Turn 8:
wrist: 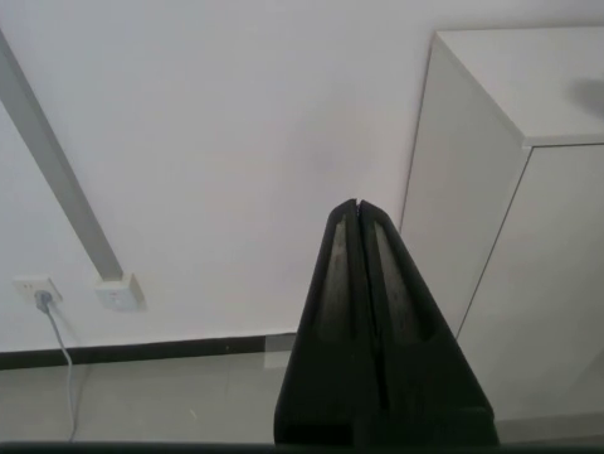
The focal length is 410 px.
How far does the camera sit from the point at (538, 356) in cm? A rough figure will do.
around 57 cm
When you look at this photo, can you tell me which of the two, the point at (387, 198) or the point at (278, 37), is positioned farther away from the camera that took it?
the point at (387, 198)
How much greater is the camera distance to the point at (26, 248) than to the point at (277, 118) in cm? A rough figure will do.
around 16 cm
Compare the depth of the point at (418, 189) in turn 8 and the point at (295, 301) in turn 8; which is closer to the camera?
the point at (418, 189) in turn 8
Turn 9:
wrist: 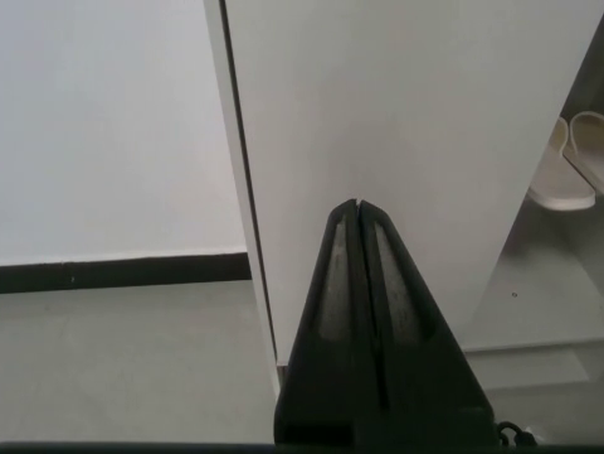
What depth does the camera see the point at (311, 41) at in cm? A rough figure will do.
around 25 cm
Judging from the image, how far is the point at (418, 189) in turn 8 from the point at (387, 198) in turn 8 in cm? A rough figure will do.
around 9 cm
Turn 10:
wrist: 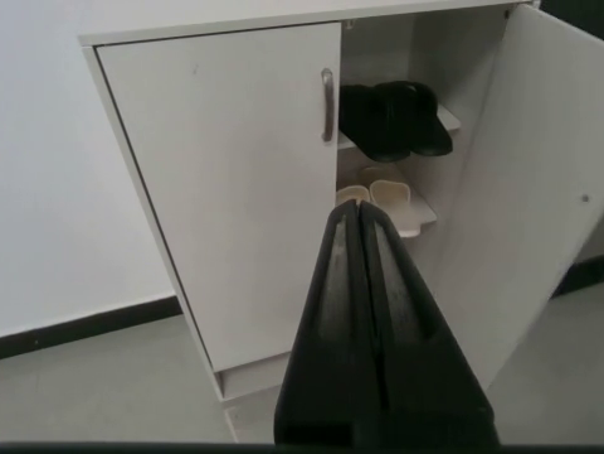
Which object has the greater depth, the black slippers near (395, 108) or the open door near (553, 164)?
the black slippers
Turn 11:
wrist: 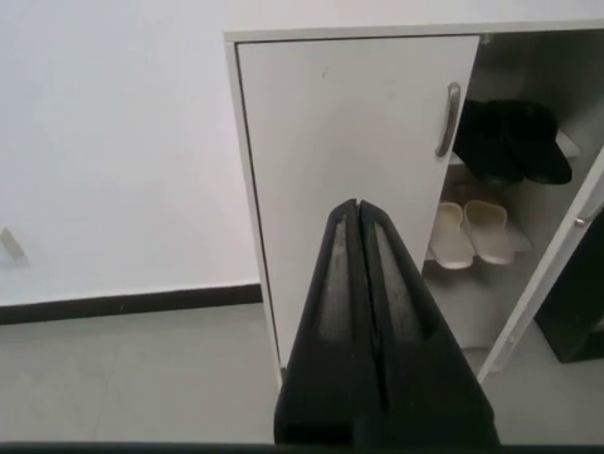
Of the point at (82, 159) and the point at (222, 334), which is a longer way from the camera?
the point at (222, 334)
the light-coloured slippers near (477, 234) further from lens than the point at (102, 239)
no
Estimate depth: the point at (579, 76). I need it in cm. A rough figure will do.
around 58 cm
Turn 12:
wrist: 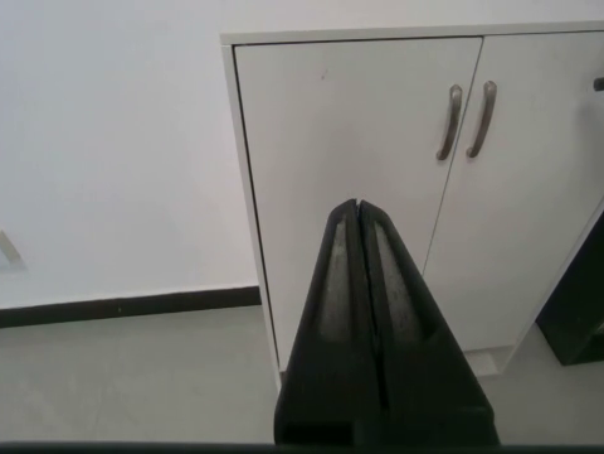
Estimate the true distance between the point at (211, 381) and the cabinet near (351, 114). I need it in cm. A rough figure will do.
around 71 cm
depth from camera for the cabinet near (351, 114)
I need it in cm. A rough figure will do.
around 42 cm
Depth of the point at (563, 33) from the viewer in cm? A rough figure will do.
around 39 cm
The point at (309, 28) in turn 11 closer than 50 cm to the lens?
yes
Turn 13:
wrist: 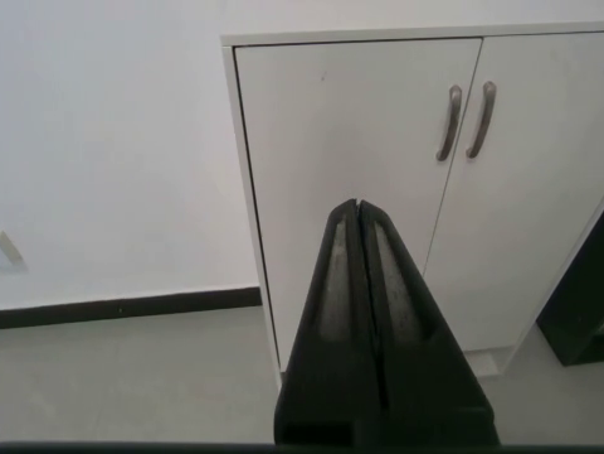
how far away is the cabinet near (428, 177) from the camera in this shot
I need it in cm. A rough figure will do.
around 49 cm
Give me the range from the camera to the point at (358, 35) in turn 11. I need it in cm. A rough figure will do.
around 38 cm
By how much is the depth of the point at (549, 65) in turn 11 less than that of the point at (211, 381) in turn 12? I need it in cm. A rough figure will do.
27 cm
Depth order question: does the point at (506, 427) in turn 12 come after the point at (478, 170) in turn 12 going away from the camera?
yes
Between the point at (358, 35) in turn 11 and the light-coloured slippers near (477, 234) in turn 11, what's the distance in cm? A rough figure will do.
around 48 cm
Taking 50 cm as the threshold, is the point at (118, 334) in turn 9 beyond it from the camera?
yes
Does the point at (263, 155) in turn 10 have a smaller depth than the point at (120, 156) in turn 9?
yes
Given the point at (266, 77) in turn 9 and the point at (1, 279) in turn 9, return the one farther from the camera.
the point at (1, 279) in turn 9
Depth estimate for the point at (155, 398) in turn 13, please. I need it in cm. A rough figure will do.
around 90 cm
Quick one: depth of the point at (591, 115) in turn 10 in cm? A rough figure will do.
around 46 cm
